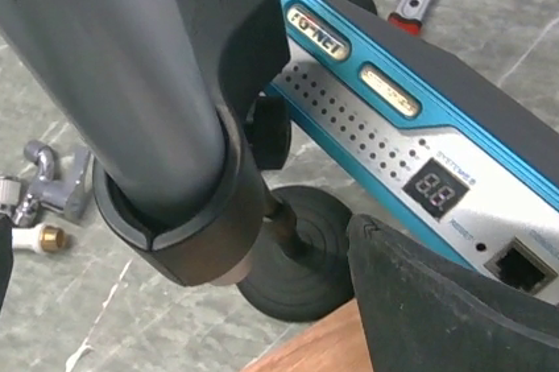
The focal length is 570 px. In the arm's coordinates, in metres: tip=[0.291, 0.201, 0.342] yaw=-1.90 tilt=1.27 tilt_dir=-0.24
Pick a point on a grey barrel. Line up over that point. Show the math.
Grey barrel: pixel (65, 11)
Where the gripper would land: (185, 231)
Error right in the image ~ 0.002 m
Error up in the image ~ 0.020 m
Image right, in the arm's axes = (cos(yaw), sin(yaw)) = (cos(-1.90), sin(-1.90)) = (-0.323, -0.946)
Image up, in the arm's axes = (-sin(yaw), cos(yaw)) = (0.946, -0.323)
Move = error right * image right + error up * image up = 0.002 * (-0.323, -0.946) + 0.020 * (0.946, -0.323) = (0.018, -0.008) m
Target = tip + move = (0.291, 0.201) + (0.018, -0.008) = (0.309, 0.193) m
Distance to move = sqrt(0.018**2 + (-0.008)**2) = 0.01970 m
Lined up already (within 0.02 m)? 0.01970 < 0.02, so yes
